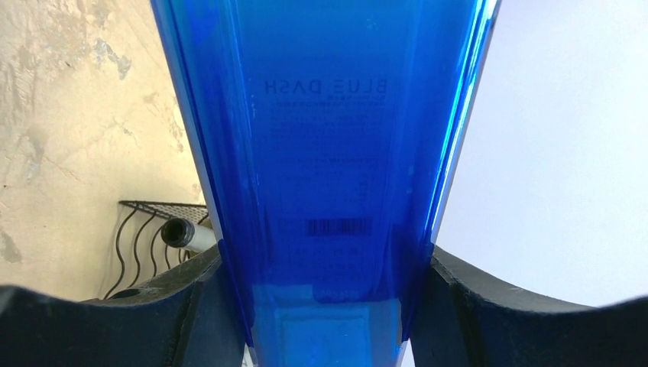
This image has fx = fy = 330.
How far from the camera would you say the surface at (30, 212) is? I'd estimate 32.1cm.
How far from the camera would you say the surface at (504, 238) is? I'd estimate 60.5cm.
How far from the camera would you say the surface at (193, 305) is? I'd estimate 6.9cm.
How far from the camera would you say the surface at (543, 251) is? I'd estimate 58.9cm.
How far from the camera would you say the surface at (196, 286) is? I'd estimate 7.7cm.
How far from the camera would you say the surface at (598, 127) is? I'd estimate 56.5cm.
